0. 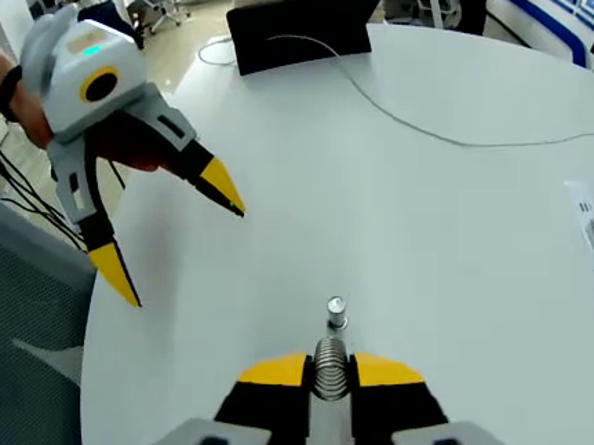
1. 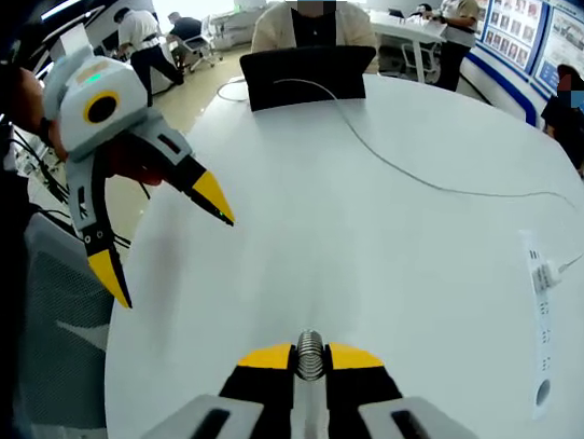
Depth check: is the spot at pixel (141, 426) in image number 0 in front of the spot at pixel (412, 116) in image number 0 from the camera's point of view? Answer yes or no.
Yes

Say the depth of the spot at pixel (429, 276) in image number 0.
The camera is separated from the spot at pixel (429, 276) in image number 0 by 227 mm.

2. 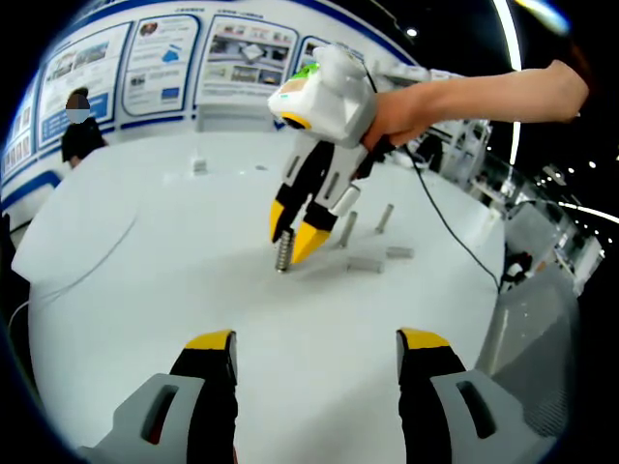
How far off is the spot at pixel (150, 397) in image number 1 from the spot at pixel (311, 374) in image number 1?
Going straight from the spot at pixel (311, 374) in image number 1 to the spot at pixel (150, 397) in image number 1 covers 220 mm.

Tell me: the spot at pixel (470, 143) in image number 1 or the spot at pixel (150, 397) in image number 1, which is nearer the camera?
Comparing the spot at pixel (470, 143) in image number 1 and the spot at pixel (150, 397) in image number 1, the smaller distance from the camera belongs to the spot at pixel (150, 397) in image number 1.

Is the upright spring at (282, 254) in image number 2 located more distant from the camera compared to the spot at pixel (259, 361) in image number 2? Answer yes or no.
Yes

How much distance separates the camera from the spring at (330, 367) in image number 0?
Measured from the camera, the spring at (330, 367) in image number 0 is 105 mm away.

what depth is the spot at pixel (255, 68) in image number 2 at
The camera is separated from the spot at pixel (255, 68) in image number 2 by 1486 mm.

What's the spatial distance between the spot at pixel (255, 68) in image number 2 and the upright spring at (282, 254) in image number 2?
The direct distance between the spot at pixel (255, 68) in image number 2 and the upright spring at (282, 254) in image number 2 works out to 2178 mm.

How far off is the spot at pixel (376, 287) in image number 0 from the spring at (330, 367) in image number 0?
From the spring at (330, 367) in image number 0 to the spot at pixel (376, 287) in image number 0 it is 136 mm.

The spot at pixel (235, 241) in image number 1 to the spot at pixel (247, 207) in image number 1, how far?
The vector from the spot at pixel (235, 241) in image number 1 to the spot at pixel (247, 207) in image number 1 has a length of 46 mm.

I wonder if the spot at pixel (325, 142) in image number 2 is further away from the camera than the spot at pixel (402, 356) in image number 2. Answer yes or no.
Yes

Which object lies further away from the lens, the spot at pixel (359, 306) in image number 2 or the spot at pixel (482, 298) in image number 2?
In terms of distance to the camera, between the spot at pixel (359, 306) in image number 2 and the spot at pixel (482, 298) in image number 2 the larger belongs to the spot at pixel (482, 298) in image number 2.

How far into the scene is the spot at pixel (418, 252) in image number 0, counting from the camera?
The range from the camera to the spot at pixel (418, 252) in image number 0 is 240 mm.

